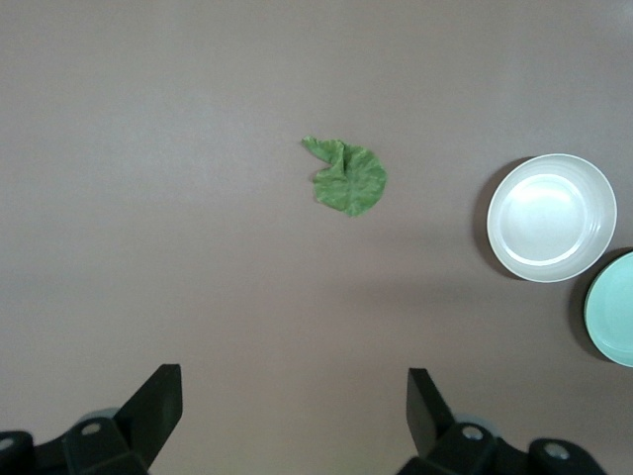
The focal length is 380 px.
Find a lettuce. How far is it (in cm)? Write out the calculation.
Pixel: (348, 178)
Edges: (329, 207), (349, 145)
Size in the image = √((349 - 329)² + (207 - 145)²) = 65 px
Real size ≈ 10.0 cm
Distance from the camera = focal length · real size / size in the image = 380 · 10.0 / 65 = 58.5 cm
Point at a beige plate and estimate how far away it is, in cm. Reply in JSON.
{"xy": [551, 217], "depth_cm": 59.8}
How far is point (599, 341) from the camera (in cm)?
62.3
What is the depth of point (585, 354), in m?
0.64
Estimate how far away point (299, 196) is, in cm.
60.4
